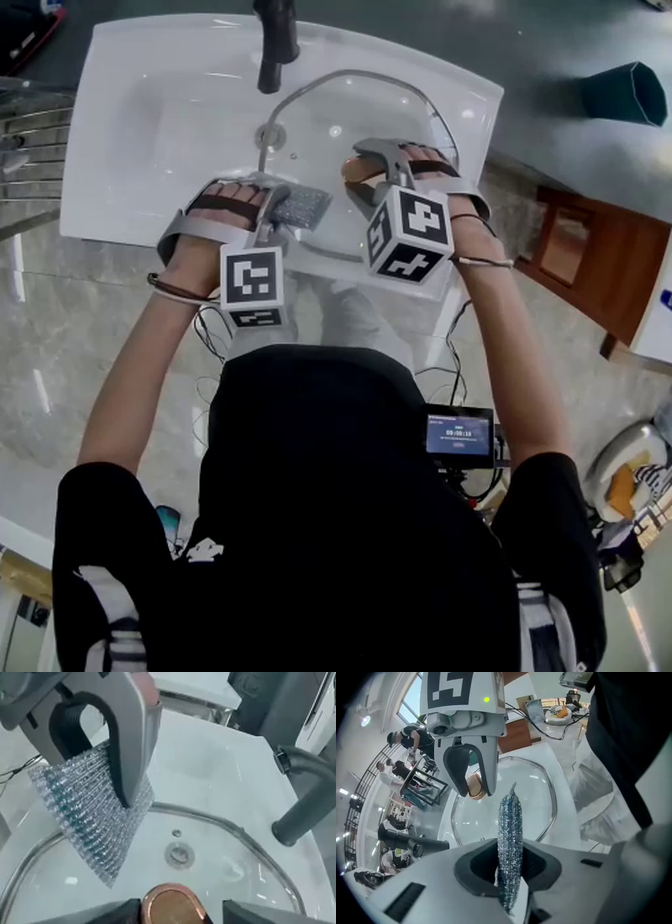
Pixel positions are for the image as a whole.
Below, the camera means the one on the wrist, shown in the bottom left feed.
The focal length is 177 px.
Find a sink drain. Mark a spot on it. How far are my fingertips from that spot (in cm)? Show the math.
Where the fingertips would meet: pixel (170, 896), depth ≈ 10.7 cm
Sink drain: pixel (179, 854), depth ≈ 19.7 cm
Ahead = object depth − fingertip depth = 19.7 − 10.7 = 9.0 cm
Right of the fingertips ≈ 0.5 cm
Down from the fingertips ≈ -0.6 cm
Straight-line distance = √(ahead² + right² + down²) = √(9.0² + 0.5² + (-0.6)²) = 9.0 cm
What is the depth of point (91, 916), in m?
0.07
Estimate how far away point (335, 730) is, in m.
1.70
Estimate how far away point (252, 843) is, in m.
0.22
